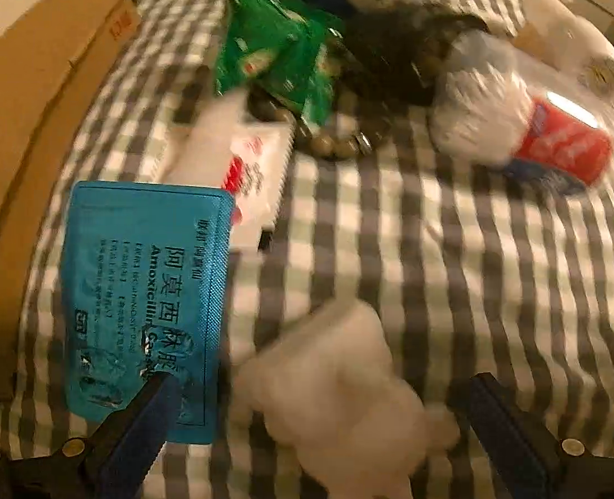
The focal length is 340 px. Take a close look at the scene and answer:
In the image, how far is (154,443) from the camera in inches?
3.04

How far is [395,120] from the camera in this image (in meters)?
0.16

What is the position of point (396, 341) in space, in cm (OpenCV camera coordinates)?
(3.3, 3.4, 12.0)

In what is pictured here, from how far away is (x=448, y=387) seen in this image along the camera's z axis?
112mm

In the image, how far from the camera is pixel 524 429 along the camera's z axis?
62mm

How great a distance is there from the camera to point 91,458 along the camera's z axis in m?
0.05

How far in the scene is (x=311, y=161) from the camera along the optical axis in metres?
0.15

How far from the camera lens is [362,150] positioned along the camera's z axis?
0.492 feet

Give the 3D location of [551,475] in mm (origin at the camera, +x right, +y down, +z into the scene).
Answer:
(50, 46, 45)

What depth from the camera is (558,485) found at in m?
0.04

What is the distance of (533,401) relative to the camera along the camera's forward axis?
10.6cm
